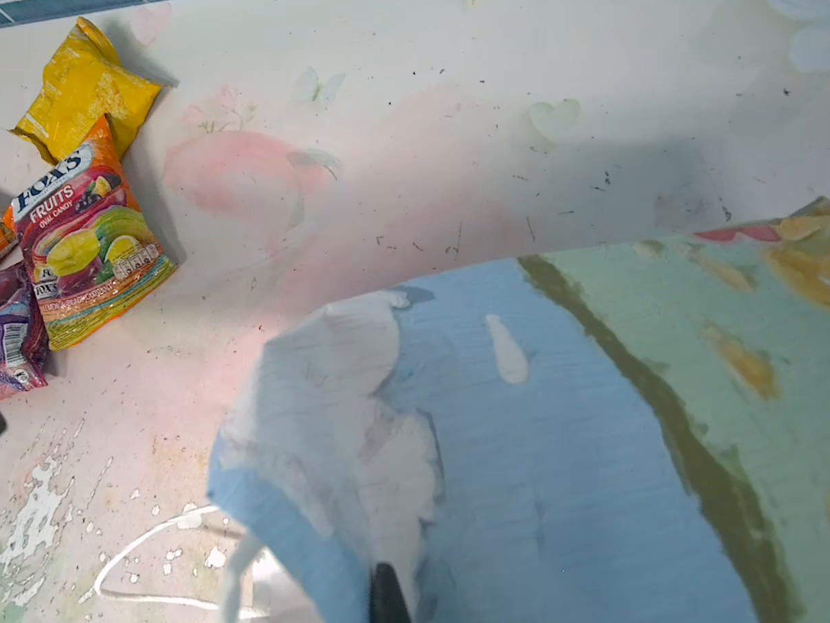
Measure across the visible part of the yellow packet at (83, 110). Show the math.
Physical size: about 11.9 cm
Endpoints: (47, 163), (119, 59)
Size in the image = sqrt((119 - 47)^2 + (163 - 59)^2) = 126 px
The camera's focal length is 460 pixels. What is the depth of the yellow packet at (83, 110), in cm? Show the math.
Depth = focal length * physical size / size in the image = 460 * 11.9 / 126 = 43.4 cm
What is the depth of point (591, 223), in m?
0.314
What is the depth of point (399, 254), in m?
0.349
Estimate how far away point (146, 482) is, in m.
0.368
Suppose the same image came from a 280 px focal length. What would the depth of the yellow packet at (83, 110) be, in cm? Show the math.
Depth = focal length * physical size / size in the image = 280 * 11.9 / 126 = 26.4 cm
